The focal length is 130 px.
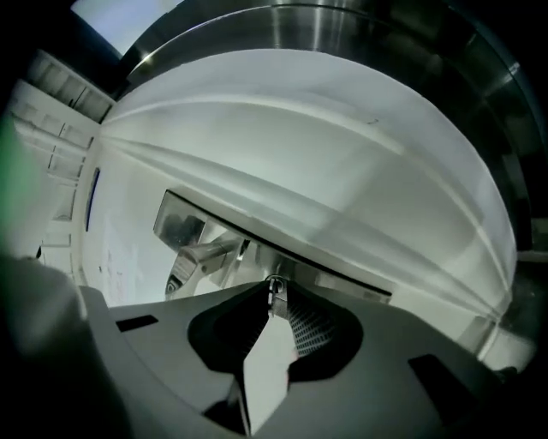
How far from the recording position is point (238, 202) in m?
0.110

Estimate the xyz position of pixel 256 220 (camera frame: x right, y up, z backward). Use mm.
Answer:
(-20, -3, -134)

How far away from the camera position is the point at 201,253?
90 millimetres

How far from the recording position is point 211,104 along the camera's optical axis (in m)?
0.106

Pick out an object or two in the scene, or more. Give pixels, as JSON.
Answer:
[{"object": "key", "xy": [274, 288]}]

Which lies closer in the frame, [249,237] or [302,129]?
[302,129]

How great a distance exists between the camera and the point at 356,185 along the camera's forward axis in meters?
0.085

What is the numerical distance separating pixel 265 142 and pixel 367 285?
0.170 metres

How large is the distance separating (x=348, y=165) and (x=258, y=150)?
0.236 feet

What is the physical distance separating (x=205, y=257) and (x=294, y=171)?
0.313 ft

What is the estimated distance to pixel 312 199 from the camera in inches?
3.79

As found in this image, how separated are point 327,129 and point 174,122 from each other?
0.608 ft

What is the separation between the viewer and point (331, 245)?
97 millimetres

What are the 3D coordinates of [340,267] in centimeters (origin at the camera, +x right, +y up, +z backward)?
(6.3, -4.8, -11.5)

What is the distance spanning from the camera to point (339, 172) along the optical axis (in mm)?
87

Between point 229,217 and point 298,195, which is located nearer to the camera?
point 298,195

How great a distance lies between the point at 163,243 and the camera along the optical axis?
0.504 ft
